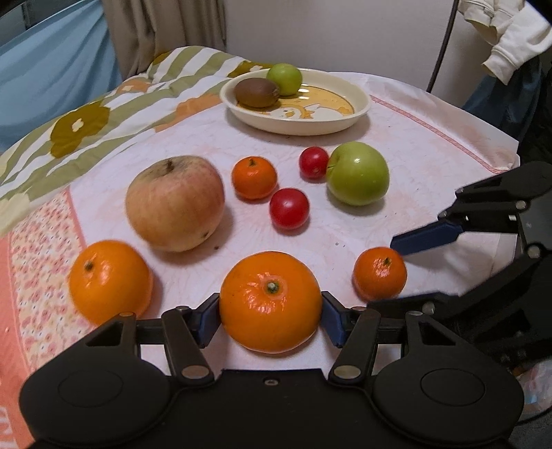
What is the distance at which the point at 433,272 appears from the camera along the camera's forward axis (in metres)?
0.18

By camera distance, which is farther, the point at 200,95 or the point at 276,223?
the point at 200,95

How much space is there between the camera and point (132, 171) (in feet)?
0.82

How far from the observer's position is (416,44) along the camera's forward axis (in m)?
0.59

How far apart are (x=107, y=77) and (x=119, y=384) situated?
1.56m

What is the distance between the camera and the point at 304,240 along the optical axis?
19.6 cm

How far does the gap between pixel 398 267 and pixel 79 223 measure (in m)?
0.28

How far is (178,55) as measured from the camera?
2.825 feet

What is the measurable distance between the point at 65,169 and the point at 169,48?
0.83 meters

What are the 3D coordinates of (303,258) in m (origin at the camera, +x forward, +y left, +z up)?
(0.186, -0.023, -0.013)

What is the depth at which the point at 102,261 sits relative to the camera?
5.14 inches

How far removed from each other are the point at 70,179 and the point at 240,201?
2.017 feet

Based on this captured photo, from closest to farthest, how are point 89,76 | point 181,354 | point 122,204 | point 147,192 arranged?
point 181,354
point 147,192
point 122,204
point 89,76

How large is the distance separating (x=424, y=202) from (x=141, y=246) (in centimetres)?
26.3

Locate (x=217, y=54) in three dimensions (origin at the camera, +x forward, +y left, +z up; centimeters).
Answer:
(88.2, 23.5, 80.4)

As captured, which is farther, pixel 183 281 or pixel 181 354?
pixel 183 281

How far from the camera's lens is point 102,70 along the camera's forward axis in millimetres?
920

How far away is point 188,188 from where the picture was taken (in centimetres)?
14.7

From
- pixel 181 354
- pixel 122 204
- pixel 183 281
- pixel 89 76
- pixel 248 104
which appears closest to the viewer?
pixel 181 354

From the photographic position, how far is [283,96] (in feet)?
1.10

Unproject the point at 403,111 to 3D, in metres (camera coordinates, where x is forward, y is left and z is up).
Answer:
(0.343, -0.217, 0.212)

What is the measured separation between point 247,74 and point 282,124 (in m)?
0.16

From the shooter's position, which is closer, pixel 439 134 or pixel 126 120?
pixel 439 134
